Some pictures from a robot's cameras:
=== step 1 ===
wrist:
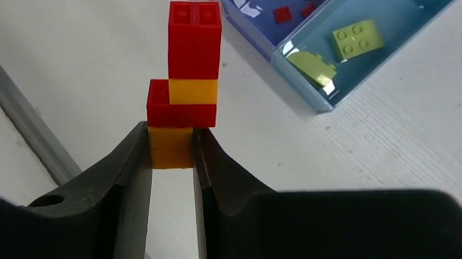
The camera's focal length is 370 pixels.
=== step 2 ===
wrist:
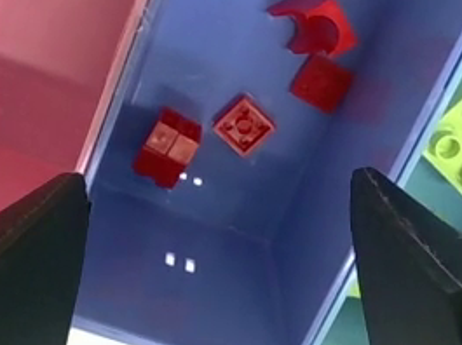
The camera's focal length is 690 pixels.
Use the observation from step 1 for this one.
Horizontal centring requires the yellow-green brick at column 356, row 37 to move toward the left.
